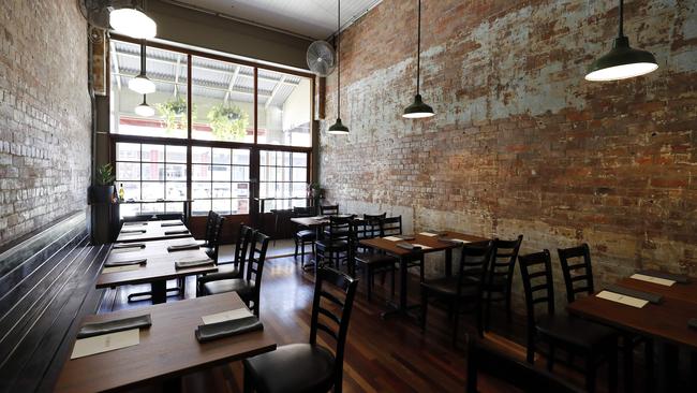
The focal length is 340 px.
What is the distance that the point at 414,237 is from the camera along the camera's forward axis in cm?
403

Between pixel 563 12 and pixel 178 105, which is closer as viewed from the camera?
pixel 563 12

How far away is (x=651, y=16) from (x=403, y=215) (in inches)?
138

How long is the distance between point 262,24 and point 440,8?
3.81 m

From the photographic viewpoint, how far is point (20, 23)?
242 centimetres

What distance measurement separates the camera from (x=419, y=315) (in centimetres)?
353

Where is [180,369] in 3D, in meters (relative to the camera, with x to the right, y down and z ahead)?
(-0.63, 0.65, 1.27)

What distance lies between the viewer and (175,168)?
6.58 metres

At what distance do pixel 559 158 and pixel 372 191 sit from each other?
126 inches

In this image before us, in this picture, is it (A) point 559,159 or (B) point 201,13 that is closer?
(A) point 559,159

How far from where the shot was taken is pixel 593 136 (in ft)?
10.2

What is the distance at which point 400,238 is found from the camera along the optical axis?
13.0 feet

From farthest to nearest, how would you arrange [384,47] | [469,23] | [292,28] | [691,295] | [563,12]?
[292,28] → [384,47] → [469,23] → [563,12] → [691,295]

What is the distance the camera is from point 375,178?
5.98 m

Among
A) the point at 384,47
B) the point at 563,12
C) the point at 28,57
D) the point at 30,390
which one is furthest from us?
the point at 384,47

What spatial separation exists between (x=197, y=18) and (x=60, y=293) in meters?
5.52

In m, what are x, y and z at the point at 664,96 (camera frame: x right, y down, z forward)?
(2.52, -0.80, 2.68)

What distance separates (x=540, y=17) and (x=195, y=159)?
6.13 m

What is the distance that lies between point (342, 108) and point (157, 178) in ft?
12.7

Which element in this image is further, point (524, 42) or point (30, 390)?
point (524, 42)

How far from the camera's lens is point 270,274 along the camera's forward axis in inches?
196

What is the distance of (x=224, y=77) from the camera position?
7199mm

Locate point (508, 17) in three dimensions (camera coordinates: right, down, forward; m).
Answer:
(1.82, -2.02, 3.82)
